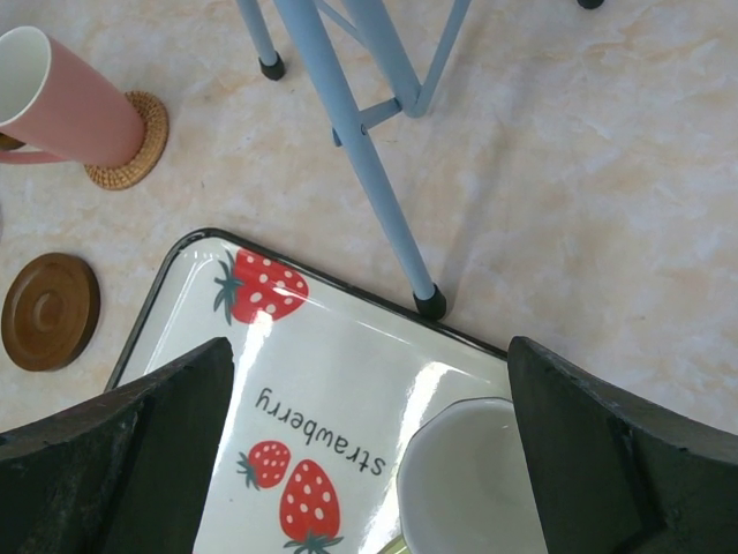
Input: distance from camera to the strawberry tray at x=353, y=369?
Output: 35.1 centimeters.
Input: Left of the end effector or right of it, where's the strawberry tray at x=353, y=369?
Output: Left.
Input: How far away from the fingertips is the light pink cup at x=45, y=100?
Output: 35.5 centimeters.
